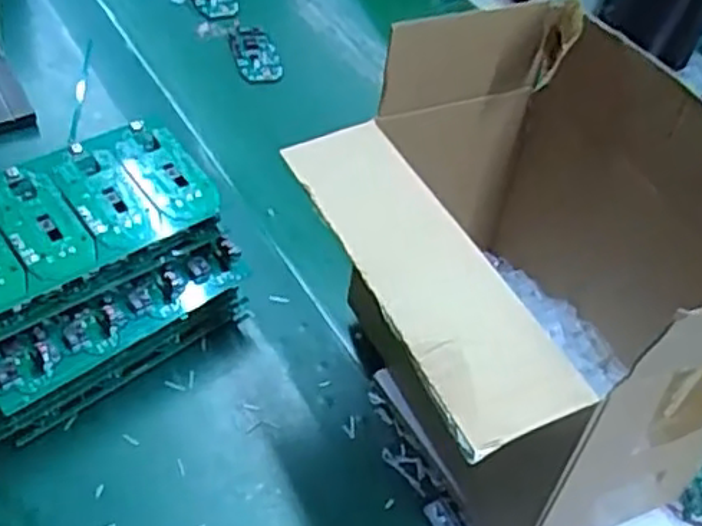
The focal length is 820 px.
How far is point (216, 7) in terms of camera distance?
0.889 meters

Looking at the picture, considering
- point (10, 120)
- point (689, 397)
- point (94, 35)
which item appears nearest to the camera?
point (689, 397)

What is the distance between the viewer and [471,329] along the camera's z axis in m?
0.387

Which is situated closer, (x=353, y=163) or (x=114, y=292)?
(x=353, y=163)

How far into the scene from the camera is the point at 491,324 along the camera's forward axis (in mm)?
387

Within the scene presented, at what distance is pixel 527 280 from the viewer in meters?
0.601

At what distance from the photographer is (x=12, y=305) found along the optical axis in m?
0.490

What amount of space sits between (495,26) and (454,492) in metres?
0.288

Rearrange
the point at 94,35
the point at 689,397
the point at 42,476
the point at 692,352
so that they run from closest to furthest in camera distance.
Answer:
1. the point at 692,352
2. the point at 689,397
3. the point at 42,476
4. the point at 94,35

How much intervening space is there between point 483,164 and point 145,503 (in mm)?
314

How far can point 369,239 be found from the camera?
423 millimetres

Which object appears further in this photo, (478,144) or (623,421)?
(478,144)

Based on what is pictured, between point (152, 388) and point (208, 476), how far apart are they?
0.256ft

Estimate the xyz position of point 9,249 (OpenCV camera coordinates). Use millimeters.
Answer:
(-214, -8, 500)

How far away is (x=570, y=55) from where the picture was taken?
0.488m

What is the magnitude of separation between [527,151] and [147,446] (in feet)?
1.051

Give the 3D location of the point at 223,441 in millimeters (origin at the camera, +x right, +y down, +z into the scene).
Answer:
(-84, 118, 535)

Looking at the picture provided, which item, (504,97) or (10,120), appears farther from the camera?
(10,120)

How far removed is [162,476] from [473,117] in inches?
12.00

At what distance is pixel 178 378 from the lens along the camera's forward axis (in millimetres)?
564

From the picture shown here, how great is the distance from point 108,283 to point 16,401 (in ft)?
0.301

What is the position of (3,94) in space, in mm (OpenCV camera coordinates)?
(-306, -148, 704)

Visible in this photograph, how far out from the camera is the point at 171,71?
84.9 cm
